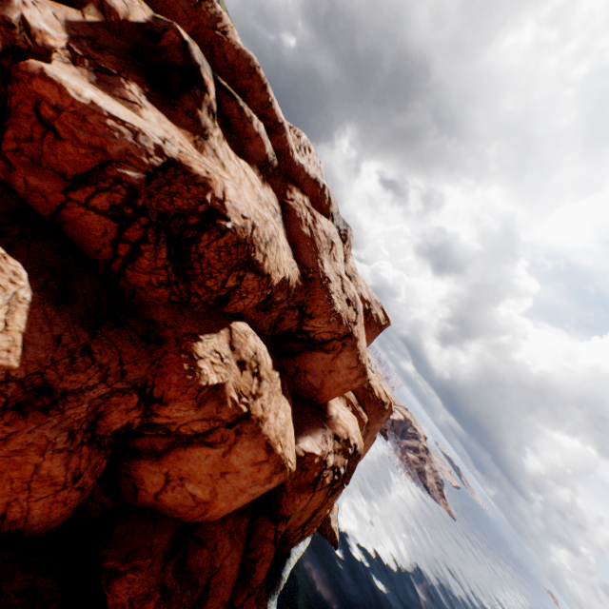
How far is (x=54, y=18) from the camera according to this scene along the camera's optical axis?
17.2 meters

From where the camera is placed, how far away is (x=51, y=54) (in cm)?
1695

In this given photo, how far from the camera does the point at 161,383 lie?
18422 mm

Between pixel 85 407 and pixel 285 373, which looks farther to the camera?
pixel 285 373

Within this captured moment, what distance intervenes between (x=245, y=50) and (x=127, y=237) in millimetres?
23593

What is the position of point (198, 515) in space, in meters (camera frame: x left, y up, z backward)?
(8.21, -16.31, -23.56)

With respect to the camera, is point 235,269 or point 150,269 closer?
point 150,269

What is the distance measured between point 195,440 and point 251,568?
52.8ft

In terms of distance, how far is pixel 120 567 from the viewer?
1933 cm

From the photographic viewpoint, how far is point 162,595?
2066cm

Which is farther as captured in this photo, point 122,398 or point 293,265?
point 293,265

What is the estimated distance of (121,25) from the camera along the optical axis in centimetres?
2105

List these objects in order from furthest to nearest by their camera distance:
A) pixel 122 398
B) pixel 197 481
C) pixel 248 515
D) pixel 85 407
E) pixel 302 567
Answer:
pixel 302 567
pixel 248 515
pixel 197 481
pixel 122 398
pixel 85 407

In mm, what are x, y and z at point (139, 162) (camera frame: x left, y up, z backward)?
(9166, 7898, -16906)

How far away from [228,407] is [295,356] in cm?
1407

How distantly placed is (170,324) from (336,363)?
20460mm

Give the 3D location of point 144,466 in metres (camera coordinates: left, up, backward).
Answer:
(11.45, -11.59, -21.75)

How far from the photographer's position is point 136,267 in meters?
17.9

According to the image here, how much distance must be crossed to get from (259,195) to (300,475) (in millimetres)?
26819

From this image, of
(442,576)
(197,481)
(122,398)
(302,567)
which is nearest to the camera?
(122,398)

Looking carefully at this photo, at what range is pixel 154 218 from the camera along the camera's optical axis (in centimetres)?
1711

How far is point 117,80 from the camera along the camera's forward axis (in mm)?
19438

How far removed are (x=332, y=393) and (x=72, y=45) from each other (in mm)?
36197
